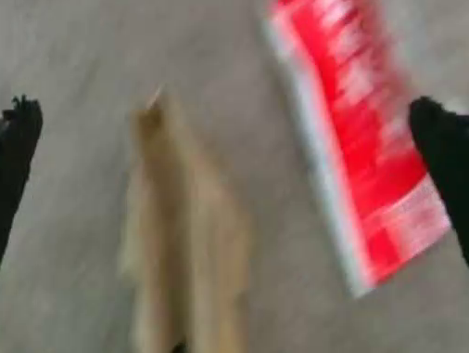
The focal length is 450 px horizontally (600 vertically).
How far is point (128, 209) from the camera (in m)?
0.288
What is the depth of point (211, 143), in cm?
30.2
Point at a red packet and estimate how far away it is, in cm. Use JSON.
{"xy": [361, 126], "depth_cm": 28.0}
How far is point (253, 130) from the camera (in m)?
0.303
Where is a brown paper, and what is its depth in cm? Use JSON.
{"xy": [189, 246], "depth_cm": 24.0}
